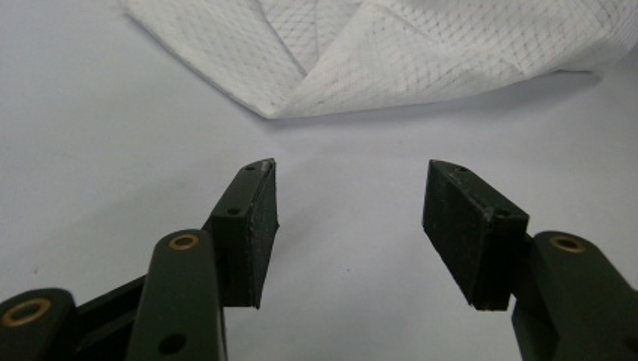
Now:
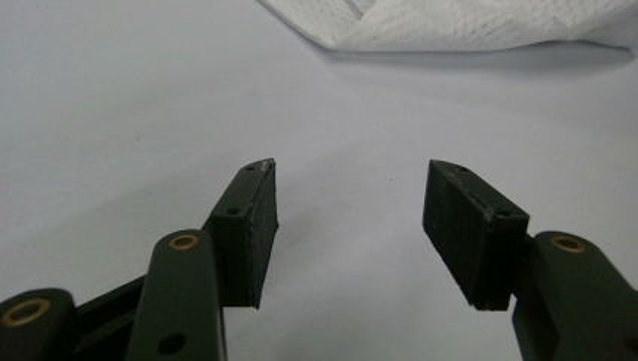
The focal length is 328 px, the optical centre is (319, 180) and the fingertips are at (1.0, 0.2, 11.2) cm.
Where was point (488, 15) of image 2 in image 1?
[442, 67]
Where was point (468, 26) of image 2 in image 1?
[421, 81]
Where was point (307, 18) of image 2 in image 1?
[243, 80]
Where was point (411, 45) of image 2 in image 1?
[361, 107]
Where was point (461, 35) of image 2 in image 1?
[414, 91]
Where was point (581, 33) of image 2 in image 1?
[541, 73]
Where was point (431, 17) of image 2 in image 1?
[380, 74]
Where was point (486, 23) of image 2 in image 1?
[441, 76]
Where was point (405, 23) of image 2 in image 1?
[352, 84]
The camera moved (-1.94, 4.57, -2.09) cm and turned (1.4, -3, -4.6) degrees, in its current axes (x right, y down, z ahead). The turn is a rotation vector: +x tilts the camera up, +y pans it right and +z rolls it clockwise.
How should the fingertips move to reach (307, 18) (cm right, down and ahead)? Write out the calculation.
Same point in image 1: (243, 80)
Lens distortion: small
With the camera's turn undone = (243, 80) rotated by (-1.4, 3, 4.6) degrees = (269, 85)
Shift in y = 85 − 18 = 67 px
Pixels from centre = 85 − 180 = -95 px
Depth = (focal length × move down − pixels from centre × move ahead) / shift = (328 × 4.57 − (-95) × (-2.09)) / 67 = (1498.96 − 198.55) / 67 = 1300.41 / 67 = 19.4 cm
Right of the camera = (x − centre x) × depth / focal length = (307 − 319) × 19.4 / 328 = -0.7 cm
Down from the camera = (y − centre y) × depth / focal length = (18 − 180) × 19.4 / 328 = -9.6 cm
Offset = (right, down, depth) − fingertips = (-0.7, -9.6, 19.4) − (1.0, 0.2, 11.2) = (-1.7, -9.8, 8.2) cm
Between the fingers? no
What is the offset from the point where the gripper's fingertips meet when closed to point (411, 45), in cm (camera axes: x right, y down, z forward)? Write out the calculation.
Same point in image 1: (361, 107)
Lens distortion: small
With the camera's turn undone = (361, 107) rotated by (-1.4, 3, 4.6) degrees = (384, 119)
Shift in y = 119 − 45 = 74 px
Pixels from centre = 119 − 180 = -61 px
Depth = (focal length × move down − pixels from centre × move ahead) / shift = (328 × 4.57 − (-61) × (-2.09)) / 74 = (1498.96 − 127.49) / 74 = 1371.47 / 74 = 18.5 cm
Right of the camera = (x − centre x) × depth / focal length = (411 − 319) × 18.5 / 328 = 5.2 cm
Down from the camera = (y − centre y) × depth / focal length = (45 − 180) × 18.5 / 328 = -7.6 cm
Offset = (right, down, depth) − fingertips = (5.2, -7.6, 18.5) − (1.0, 0.2, 11.2) = (4.2, -7.8, 7.3) cm
Between the fingers? no
